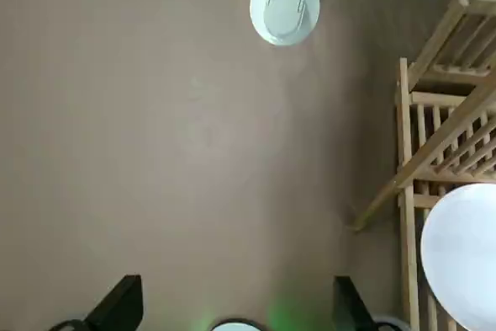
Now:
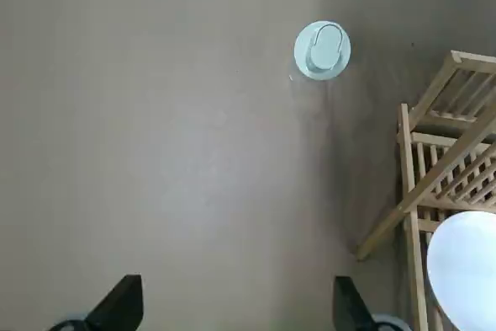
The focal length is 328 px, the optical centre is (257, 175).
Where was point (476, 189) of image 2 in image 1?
[484, 157]
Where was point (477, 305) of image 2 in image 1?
[476, 289]
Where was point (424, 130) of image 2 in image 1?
[427, 87]
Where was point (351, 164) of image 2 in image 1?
[344, 131]
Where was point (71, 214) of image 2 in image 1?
[55, 197]
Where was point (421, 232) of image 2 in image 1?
[417, 209]
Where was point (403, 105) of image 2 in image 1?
[402, 60]
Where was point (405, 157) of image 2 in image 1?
[402, 124]
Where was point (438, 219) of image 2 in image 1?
[438, 193]
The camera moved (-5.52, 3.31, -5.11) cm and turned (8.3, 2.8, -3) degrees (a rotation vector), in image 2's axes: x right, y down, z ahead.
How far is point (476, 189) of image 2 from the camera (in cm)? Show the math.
Same point in image 1: (484, 157)
Lens distortion: small
Without the rotation = (484, 157) rotated by (-8.3, -2.8, 3) degrees = (461, 216)
Parallax in y = 216 − 189 = 27 px
Pixels from centre = 216 − 175 = 41 px
Depth = (focal length × move down − pixels from centre × move ahead) ÷ parallax = (328 × 3.31 − 41 × (-5.11)) ÷ 27 = (1085.68 − (-209.51)) ÷ 27 = 1295.19 ÷ 27 = 48.0 cm
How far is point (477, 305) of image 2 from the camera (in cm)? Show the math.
Same point in image 1: (476, 289)
Lens distortion: small
Without the rotation = (476, 289) rotated by (-8.3, -2.8, 3) degrees = (459, 352)
Parallax in y = 352 − 305 = 47 px
Pixels from centre = 352 − 175 = 177 px
Depth = (focal length × move down − pixels from centre × move ahead) ÷ parallax = (328 × 3.31 − 177 × (-5.11)) ÷ 47 = (1085.68 − (-904.47)) ÷ 47 = 1990.15 ÷ 47 = 42.3 cm
